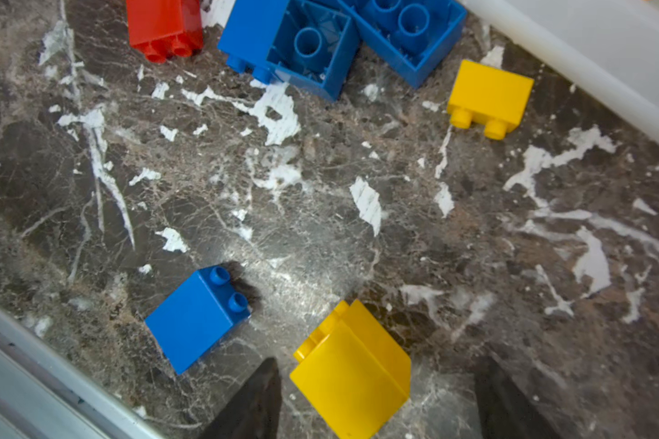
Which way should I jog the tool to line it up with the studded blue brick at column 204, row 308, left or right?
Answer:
left
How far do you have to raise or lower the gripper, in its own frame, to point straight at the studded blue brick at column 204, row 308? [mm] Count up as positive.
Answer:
-24
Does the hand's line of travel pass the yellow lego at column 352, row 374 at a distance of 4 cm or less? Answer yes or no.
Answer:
Yes
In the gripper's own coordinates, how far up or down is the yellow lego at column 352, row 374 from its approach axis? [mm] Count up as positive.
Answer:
-25
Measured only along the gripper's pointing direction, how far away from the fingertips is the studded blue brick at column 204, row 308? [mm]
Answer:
50
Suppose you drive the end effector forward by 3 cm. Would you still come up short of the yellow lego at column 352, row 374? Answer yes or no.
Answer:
No
